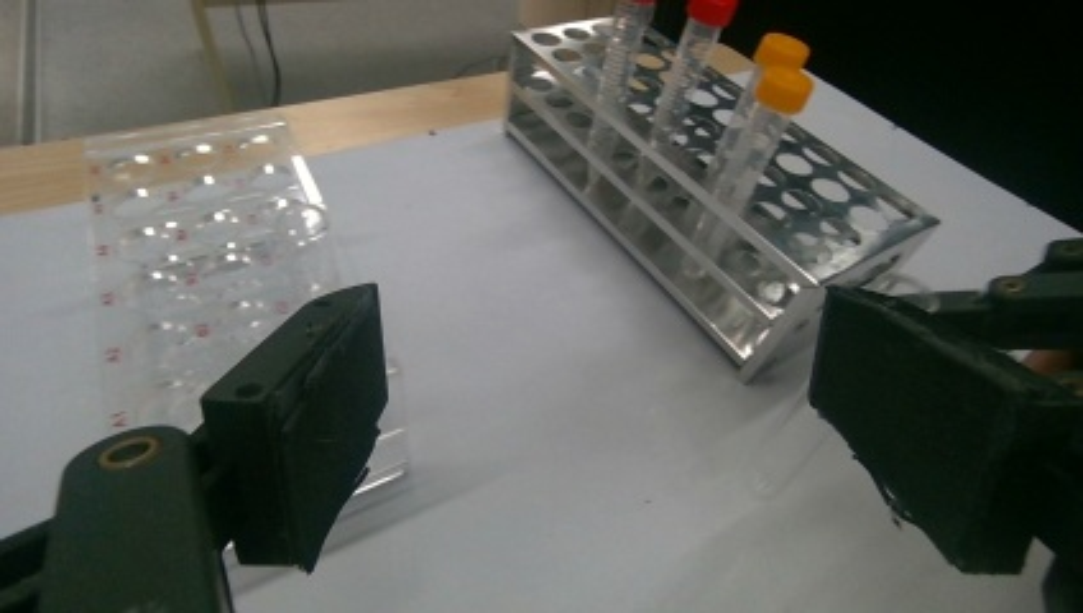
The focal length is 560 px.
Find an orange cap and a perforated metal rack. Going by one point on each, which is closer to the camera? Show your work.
Orange cap: pixel (782, 90), depth ≈ 22.2 cm
Perforated metal rack: pixel (828, 228), depth ≈ 25.1 cm
Depths: 22.2 < 25.1
Answer: orange cap
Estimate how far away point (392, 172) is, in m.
0.354
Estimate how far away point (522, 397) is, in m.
0.257
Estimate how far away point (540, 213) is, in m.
0.348
